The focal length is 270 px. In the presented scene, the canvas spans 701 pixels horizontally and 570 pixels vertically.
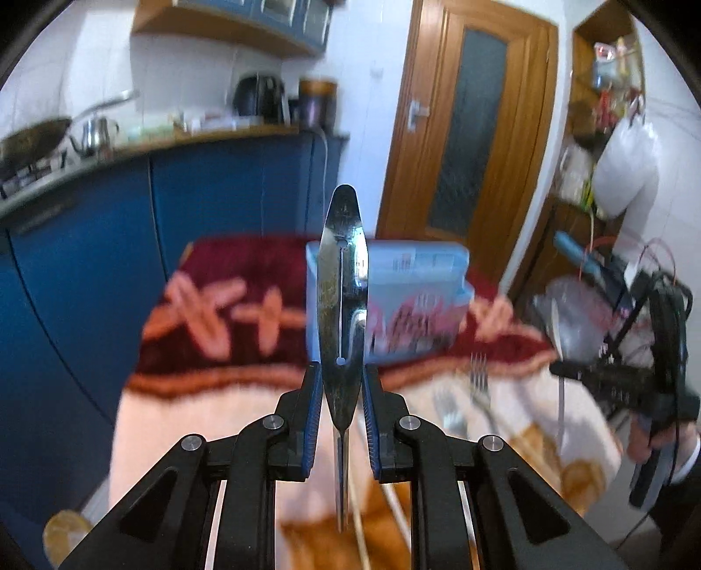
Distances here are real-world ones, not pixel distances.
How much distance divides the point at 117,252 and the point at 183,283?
1.010 feet

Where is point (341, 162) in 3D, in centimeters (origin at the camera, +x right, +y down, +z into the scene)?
(-1.9, -84.4, 150.7)

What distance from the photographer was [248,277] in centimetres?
38.9

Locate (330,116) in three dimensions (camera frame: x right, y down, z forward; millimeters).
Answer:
(-77, -1007, 1239)

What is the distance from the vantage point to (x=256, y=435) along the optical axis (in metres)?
0.07

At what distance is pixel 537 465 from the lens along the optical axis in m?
0.19

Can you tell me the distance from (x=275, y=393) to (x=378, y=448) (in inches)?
7.69

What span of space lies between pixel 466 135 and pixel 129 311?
161.2cm

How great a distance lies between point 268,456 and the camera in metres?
0.06

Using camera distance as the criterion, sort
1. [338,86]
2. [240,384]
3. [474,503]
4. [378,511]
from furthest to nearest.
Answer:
1. [338,86]
2. [240,384]
3. [378,511]
4. [474,503]

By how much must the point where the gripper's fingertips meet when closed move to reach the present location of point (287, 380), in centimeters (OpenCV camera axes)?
(-5.6, 4.5, 12.6)

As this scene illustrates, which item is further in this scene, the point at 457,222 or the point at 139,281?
the point at 457,222

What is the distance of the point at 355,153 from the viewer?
1.45 m

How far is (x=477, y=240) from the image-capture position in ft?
4.71

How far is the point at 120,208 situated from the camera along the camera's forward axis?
0.42 m

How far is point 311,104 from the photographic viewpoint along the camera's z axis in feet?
3.73

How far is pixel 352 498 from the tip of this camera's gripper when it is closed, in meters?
0.13

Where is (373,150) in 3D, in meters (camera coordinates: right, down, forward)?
(0.166, -0.875, 1.410)

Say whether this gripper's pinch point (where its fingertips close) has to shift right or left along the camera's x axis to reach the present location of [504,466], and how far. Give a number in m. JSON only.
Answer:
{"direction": "right", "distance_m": 0.041}

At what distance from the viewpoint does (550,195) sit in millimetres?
1023

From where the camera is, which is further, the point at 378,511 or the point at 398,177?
the point at 398,177

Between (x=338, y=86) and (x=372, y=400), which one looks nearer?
(x=372, y=400)

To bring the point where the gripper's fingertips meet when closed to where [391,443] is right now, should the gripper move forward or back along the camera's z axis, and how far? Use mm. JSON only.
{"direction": "back", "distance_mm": 63}

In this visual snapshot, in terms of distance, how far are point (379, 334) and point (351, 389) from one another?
176mm

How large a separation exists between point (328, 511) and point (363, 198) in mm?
1639

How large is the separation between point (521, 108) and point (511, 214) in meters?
0.64

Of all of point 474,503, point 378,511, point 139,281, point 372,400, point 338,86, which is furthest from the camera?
point 338,86
